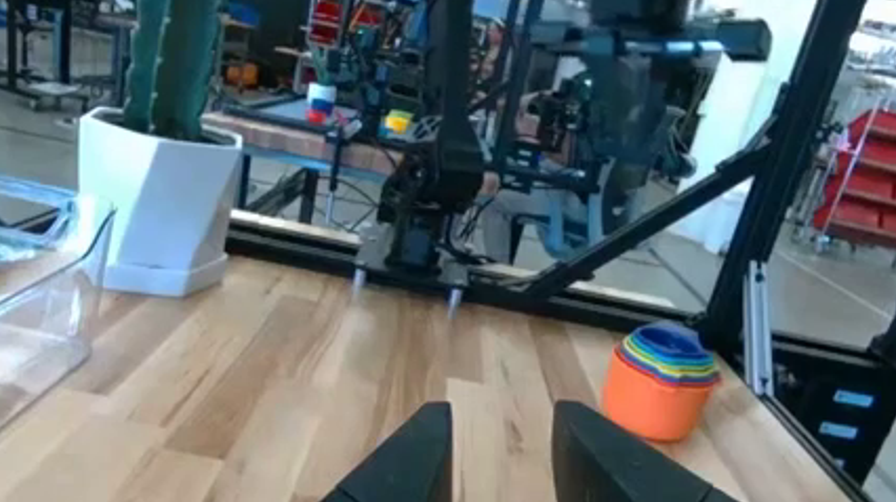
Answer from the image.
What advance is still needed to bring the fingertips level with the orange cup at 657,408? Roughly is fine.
About 38 centimetres.
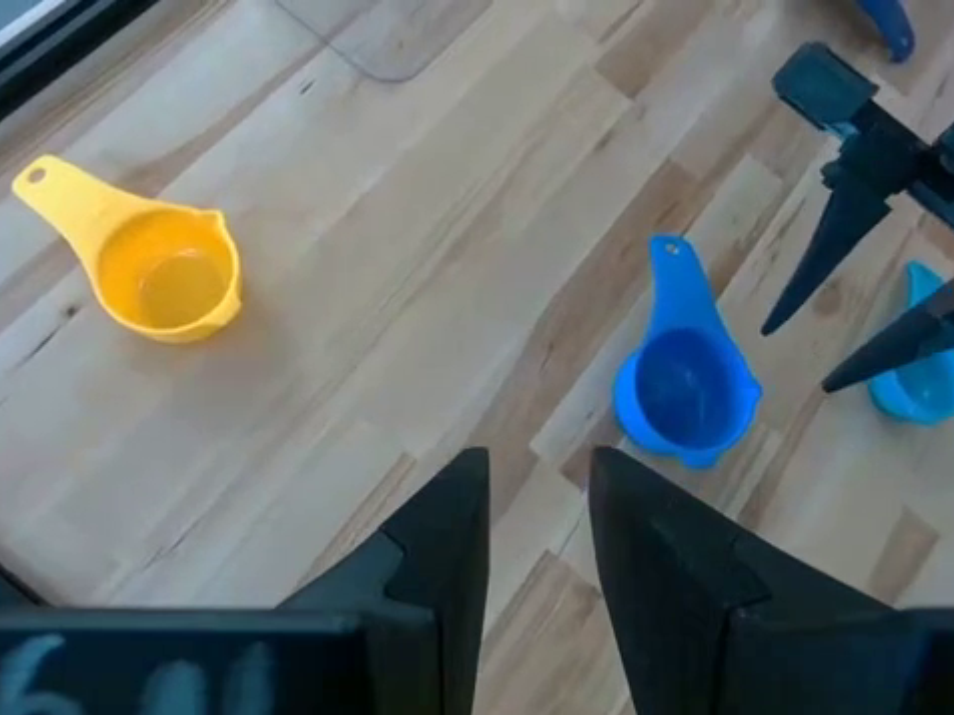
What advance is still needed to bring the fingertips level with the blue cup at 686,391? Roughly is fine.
About 29 centimetres.
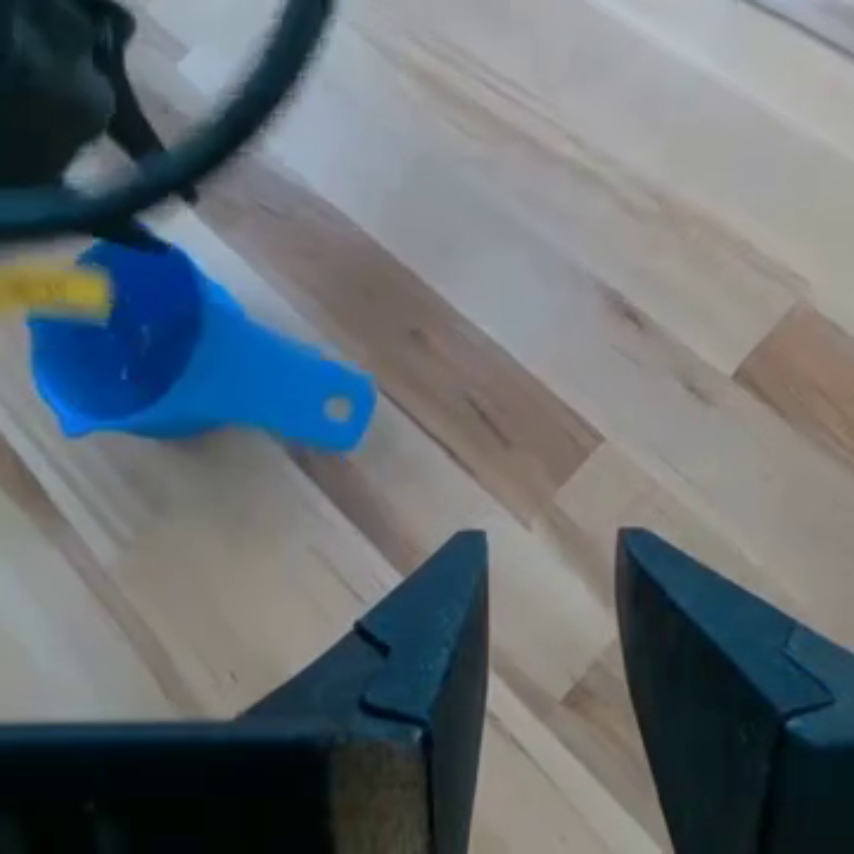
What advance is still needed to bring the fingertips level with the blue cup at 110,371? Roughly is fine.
About 18 centimetres.
